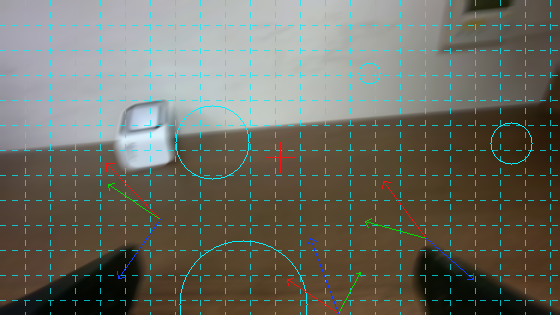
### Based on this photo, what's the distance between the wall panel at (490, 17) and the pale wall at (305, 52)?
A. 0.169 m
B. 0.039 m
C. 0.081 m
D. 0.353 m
D

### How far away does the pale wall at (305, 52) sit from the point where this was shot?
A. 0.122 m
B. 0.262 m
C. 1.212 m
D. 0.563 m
D

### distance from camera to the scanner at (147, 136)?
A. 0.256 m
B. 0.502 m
B

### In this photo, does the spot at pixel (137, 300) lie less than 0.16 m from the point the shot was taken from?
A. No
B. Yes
A

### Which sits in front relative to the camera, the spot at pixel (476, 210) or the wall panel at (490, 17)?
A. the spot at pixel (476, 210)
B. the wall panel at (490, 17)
A

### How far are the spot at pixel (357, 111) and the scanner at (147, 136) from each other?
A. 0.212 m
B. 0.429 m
B

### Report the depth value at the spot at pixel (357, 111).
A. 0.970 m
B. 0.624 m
B

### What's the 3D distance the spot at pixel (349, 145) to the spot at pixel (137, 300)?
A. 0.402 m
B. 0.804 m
A

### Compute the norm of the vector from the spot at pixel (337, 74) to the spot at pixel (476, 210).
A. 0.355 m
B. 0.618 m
A

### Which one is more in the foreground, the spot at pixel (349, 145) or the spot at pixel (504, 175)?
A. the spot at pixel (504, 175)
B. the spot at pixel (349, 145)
A

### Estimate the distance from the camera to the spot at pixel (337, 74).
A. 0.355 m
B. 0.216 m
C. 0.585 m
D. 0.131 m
C

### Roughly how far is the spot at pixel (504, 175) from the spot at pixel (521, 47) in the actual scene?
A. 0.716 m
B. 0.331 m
B

